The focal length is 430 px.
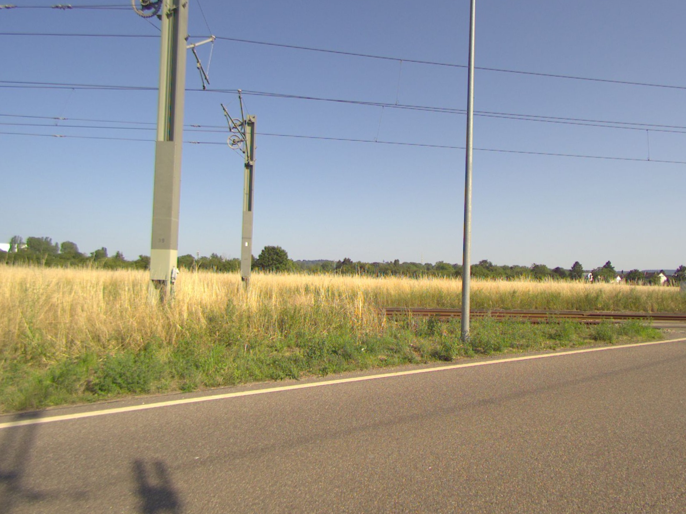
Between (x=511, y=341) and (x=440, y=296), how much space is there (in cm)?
937

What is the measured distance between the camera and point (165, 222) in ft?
26.7

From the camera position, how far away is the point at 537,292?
690 inches

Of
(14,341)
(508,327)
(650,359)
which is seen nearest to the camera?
(14,341)

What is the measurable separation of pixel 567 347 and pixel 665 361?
148cm

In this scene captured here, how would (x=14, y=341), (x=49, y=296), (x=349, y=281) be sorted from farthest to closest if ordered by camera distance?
(x=349, y=281)
(x=49, y=296)
(x=14, y=341)

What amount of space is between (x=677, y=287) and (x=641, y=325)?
37.7 feet

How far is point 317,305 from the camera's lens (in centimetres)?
804

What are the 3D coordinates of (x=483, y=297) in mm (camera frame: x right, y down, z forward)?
(5643, 1571, 17072)

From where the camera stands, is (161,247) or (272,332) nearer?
(272,332)

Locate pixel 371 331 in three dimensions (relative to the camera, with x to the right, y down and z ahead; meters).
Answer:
(0.50, 1.24, 7.49)

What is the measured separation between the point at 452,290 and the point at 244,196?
916 centimetres

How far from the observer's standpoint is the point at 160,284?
8179mm

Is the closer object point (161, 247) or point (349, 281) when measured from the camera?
point (161, 247)

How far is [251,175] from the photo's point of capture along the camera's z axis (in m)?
17.6

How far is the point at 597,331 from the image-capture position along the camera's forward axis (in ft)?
28.6

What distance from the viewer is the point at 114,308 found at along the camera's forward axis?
7555 millimetres

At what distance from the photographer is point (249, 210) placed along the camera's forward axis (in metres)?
17.4

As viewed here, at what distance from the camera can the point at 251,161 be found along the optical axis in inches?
689

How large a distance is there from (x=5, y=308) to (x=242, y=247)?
10.2m

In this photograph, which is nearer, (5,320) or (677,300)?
(5,320)

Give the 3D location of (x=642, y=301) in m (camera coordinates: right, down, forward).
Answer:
(12.61, 1.80, 17.70)

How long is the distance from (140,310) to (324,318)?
3074 mm
